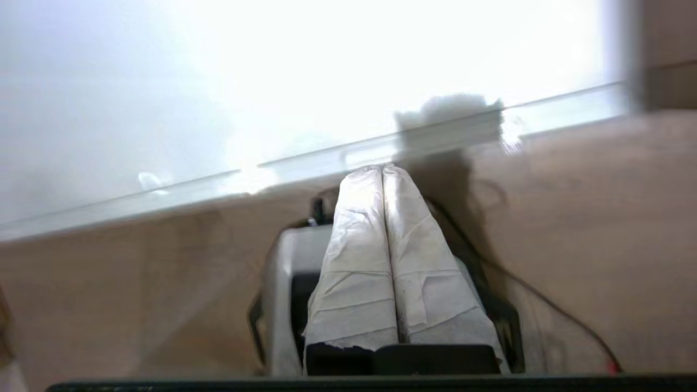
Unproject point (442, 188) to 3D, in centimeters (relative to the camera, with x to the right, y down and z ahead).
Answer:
(20.8, -2.4, 80.3)

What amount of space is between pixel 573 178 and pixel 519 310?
0.319 meters

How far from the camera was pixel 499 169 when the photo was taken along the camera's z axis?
75.1 cm

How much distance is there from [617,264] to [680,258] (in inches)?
4.00

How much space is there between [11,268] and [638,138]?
2.243 m

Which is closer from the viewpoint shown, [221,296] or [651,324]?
[651,324]

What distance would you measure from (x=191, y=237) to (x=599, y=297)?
1096 mm

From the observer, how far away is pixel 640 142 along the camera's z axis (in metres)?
0.653

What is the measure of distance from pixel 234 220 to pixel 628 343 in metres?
1.005

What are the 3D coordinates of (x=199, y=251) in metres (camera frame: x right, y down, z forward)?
(-0.482, 0.169, 1.111)

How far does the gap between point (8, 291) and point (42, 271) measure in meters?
0.296

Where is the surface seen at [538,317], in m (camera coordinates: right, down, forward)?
(0.423, 0.271, 0.796)

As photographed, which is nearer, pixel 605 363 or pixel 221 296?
pixel 605 363

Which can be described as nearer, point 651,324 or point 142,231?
point 651,324

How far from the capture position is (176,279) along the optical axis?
3.866ft

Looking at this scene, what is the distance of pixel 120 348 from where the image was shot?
1.357 metres

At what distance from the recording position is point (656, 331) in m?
0.714

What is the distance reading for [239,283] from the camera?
3.542ft

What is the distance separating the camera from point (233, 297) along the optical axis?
110.0 cm

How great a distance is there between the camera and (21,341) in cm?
158.8

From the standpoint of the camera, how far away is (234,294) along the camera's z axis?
3.592 feet
